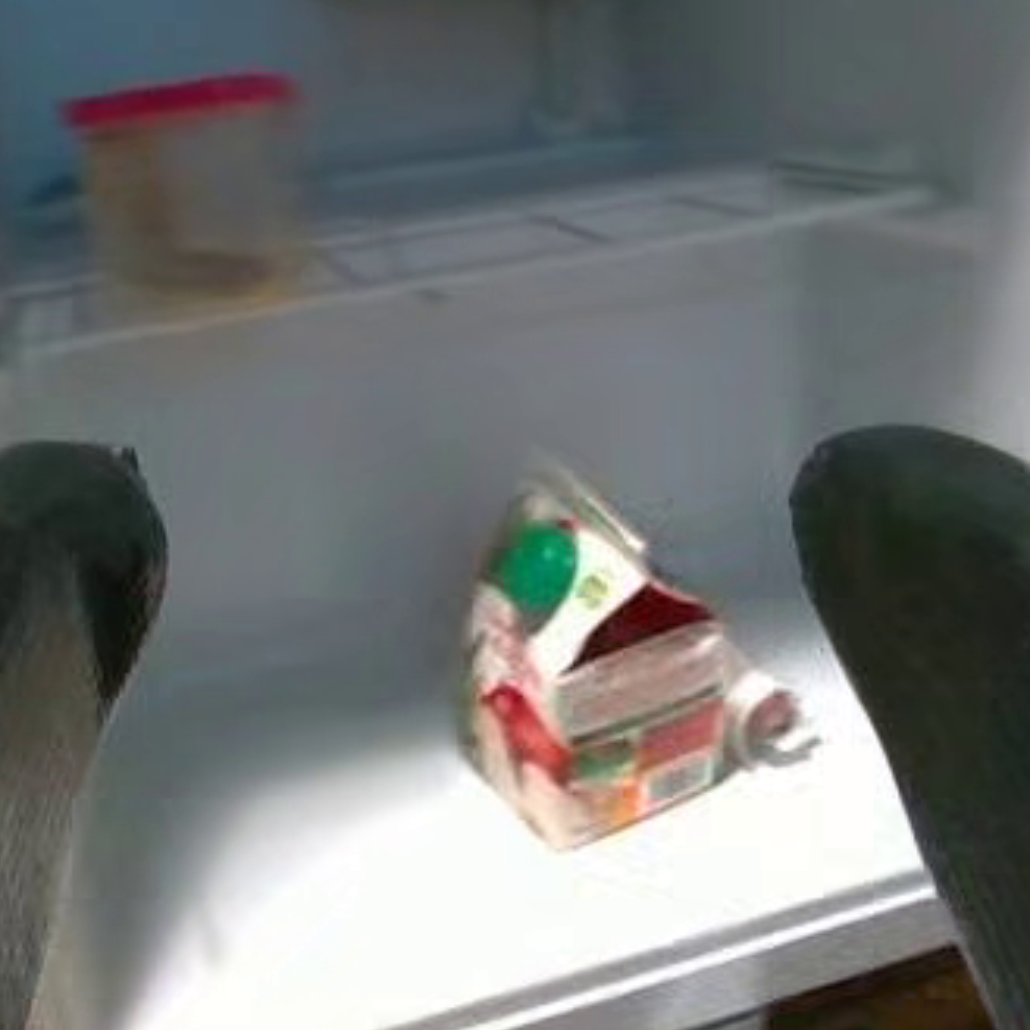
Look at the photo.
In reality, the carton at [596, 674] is 11.0 centimetres wide.
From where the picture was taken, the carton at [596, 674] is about 41.4 centimetres away.
